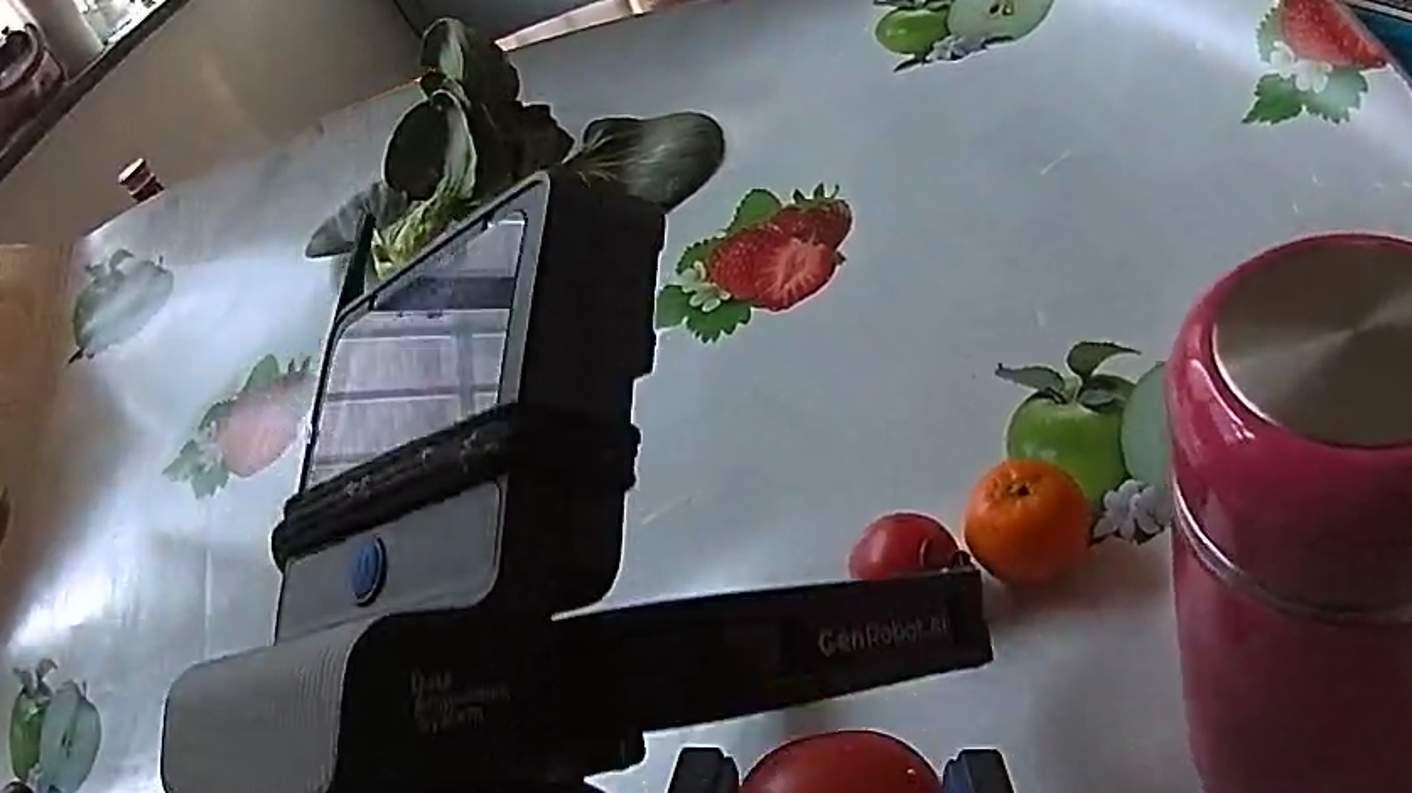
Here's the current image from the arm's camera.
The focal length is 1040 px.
Q1. If a line-scan sensor read this frame column by column starting from the left edge, which would it capture first, the pink bottle seen at (1353, 382) or the small orange seen at (1024, 518)?
1. the pink bottle 2. the small orange
A1. 2

Q2. If you spun the picture half a turn, which of the pink bottle seen at (1353, 382) or the small orange seen at (1024, 518) would sit higher in the frame?
1. the small orange 2. the pink bottle
A2. 1

Q3. To shift a digital zoom from framing the pink bottle seen at (1353, 382) to framing the small orange seen at (1024, 518), which horizontal direction must the view pan in the image, right or left?
1. left 2. right
A3. 1

Q4. If a photographer sorted just the pink bottle seen at (1353, 382) and the small orange seen at (1024, 518) into near and far layers, would the small orange seen at (1024, 518) go in the background or the foreground?
1. the foreground 2. the background
A4. 2

Q5. If the camera moved only as far as the small orange seen at (1024, 518) is away, would it still fall short of the pink bottle seen at (1353, 382)?
1. no 2. yes
A5. 1

